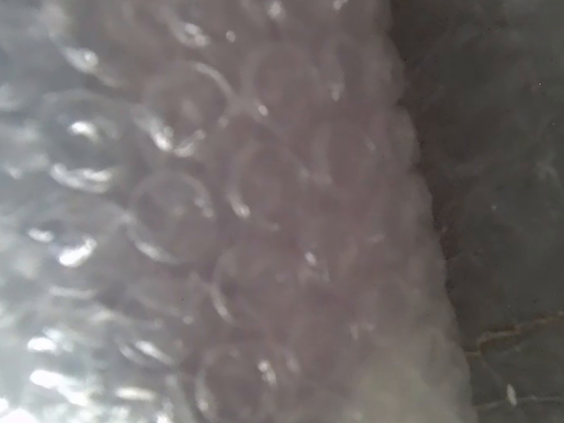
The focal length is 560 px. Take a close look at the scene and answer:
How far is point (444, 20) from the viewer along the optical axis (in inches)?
3.62

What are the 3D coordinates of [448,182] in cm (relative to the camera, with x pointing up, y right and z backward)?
(0.5, 2.9, -9.7)

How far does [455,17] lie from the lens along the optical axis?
90 millimetres

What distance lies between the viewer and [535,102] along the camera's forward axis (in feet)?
0.271

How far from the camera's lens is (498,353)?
0.310 feet

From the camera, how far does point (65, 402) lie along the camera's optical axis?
8.7cm

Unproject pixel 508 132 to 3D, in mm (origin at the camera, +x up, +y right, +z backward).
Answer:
(12, 36, -87)

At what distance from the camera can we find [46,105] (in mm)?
77

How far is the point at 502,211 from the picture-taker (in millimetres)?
90

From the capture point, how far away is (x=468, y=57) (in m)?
0.090

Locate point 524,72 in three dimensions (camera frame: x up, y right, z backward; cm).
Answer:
(2.0, 3.7, -8.3)

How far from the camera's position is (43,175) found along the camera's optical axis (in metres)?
0.079
